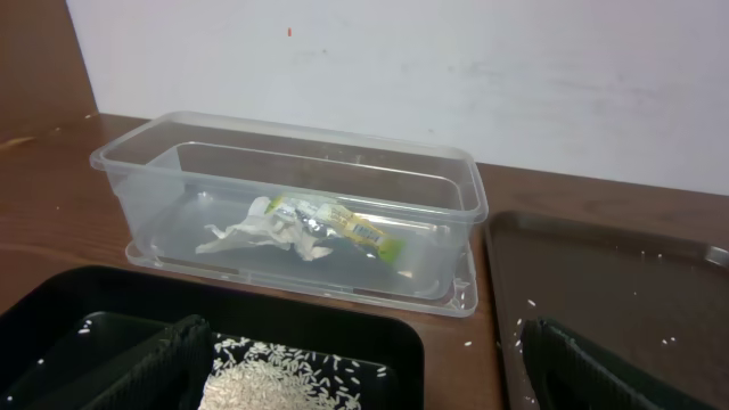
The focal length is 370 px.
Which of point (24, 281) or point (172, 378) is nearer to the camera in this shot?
point (172, 378)

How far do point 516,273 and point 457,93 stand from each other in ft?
1.008

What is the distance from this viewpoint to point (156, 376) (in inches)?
2.86

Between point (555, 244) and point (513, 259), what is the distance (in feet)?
0.227

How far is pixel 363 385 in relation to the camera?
257 millimetres

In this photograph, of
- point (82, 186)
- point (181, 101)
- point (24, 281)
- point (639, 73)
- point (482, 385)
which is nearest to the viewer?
point (482, 385)

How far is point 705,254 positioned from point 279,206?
0.481 meters

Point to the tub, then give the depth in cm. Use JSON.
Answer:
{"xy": [285, 171], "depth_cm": 40.8}

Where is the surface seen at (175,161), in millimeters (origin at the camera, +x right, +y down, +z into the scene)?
(-202, -47, 387)

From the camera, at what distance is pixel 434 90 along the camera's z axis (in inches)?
22.20

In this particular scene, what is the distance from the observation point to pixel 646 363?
0.956 feet

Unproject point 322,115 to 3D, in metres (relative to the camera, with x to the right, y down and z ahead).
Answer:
(-0.073, -0.146, 0.600)

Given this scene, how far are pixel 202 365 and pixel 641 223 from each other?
0.563m

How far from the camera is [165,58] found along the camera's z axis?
22.75 inches

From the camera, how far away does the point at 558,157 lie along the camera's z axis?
23.52 inches

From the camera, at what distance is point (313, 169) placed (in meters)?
0.403

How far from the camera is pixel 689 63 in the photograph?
1.681 feet

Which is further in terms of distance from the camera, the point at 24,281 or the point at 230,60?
the point at 230,60
